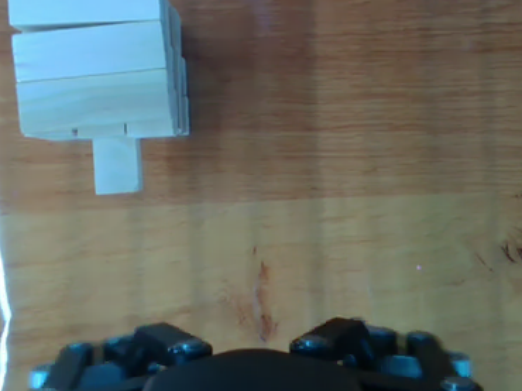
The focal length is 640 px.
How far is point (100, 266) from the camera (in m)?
0.417
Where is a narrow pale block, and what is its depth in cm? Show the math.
Location: (114, 150)
Edge pixels: (93, 165), (141, 165)
Size in the image = 141 - 93 = 48 px
Physical size ≈ 2.7 cm
Depth = focal length * physical size / size in the image = 640 * 2.7 / 48 = 36.0 cm
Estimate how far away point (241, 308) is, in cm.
41.9
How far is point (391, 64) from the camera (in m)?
0.427
